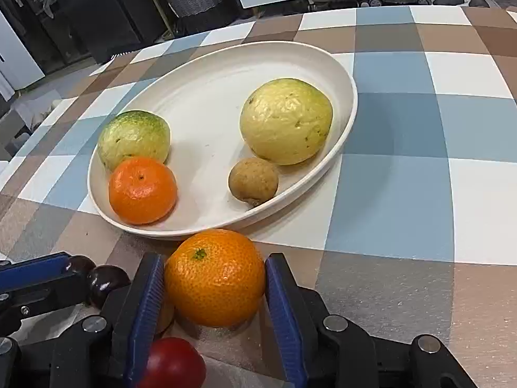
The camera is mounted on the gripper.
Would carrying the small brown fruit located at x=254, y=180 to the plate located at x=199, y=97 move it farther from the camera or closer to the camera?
farther
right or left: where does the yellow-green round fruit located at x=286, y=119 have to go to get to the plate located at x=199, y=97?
left
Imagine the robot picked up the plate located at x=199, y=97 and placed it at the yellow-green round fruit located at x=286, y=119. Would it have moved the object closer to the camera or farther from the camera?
closer
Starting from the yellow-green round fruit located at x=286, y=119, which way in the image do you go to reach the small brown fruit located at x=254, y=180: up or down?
down
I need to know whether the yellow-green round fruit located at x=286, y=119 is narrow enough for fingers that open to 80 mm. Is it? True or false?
True
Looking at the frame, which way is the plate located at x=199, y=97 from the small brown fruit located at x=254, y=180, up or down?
up
